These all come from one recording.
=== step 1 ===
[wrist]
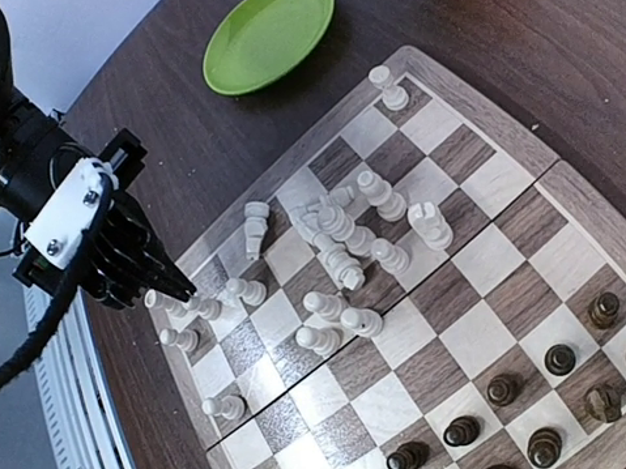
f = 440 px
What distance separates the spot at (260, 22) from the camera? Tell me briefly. 421mm, roughly.
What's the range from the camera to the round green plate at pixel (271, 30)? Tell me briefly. Roughly 408mm from the viewpoint.
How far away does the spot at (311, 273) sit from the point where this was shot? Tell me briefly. Roughly 273mm from the viewpoint.
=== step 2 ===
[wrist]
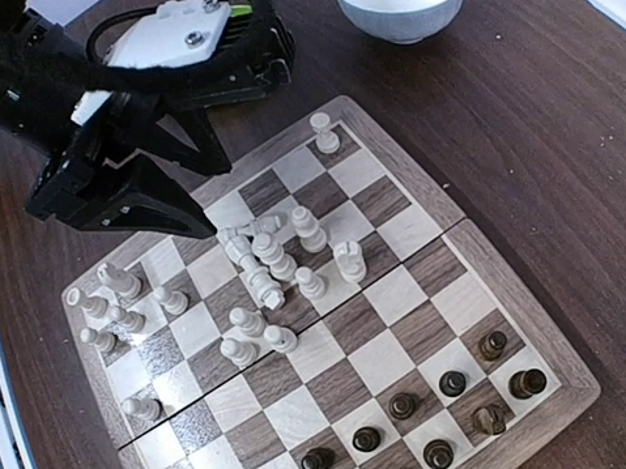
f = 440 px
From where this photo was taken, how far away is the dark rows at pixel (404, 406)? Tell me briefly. 232mm.
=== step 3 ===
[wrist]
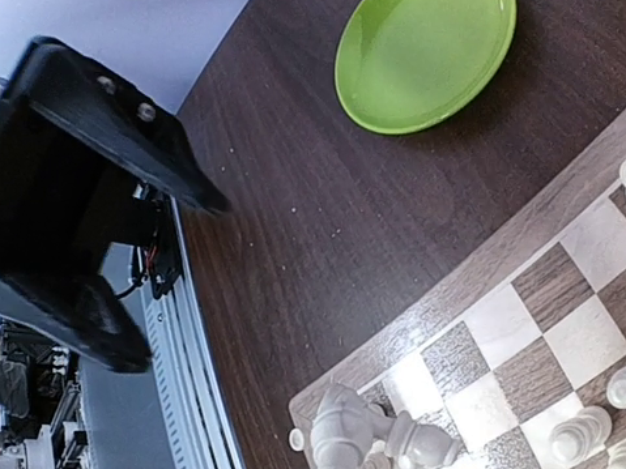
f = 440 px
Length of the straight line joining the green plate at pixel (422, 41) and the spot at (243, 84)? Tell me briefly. 252mm
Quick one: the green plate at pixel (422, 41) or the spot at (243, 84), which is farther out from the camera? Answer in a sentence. The spot at (243, 84) is the more distant one.
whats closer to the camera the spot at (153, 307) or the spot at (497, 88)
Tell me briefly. The spot at (497, 88), by the look of it.
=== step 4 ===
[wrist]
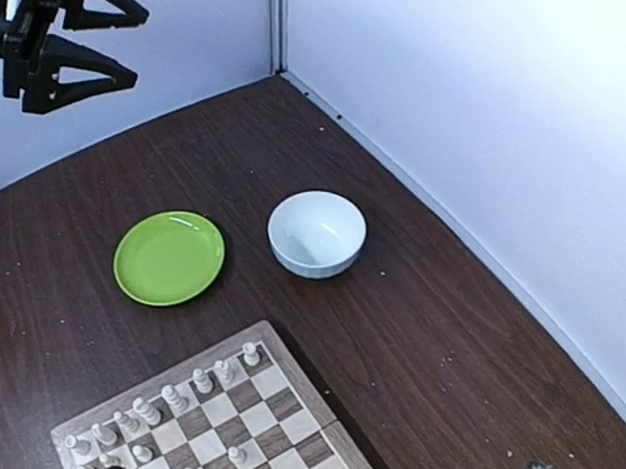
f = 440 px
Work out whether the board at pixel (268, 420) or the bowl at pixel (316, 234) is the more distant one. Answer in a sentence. My answer is the bowl.
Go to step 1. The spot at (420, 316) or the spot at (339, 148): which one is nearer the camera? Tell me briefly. Going with the spot at (420, 316).
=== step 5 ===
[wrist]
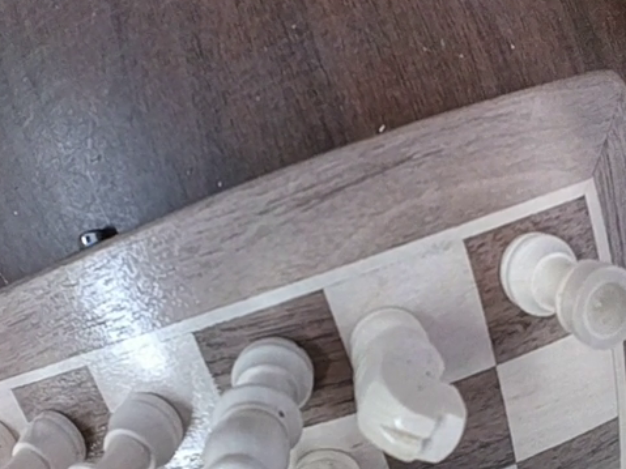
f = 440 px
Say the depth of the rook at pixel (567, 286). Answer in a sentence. It's about 61mm away.
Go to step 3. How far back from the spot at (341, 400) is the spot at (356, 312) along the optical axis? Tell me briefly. By about 176mm.
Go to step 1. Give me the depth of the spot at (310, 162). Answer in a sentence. The spot at (310, 162) sits about 303mm away.
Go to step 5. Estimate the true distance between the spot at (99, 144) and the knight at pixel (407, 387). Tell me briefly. approx 103mm
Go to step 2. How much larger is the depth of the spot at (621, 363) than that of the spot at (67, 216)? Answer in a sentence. The spot at (621, 363) is 39mm farther back.
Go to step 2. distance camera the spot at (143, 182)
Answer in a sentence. I'd say 190mm.
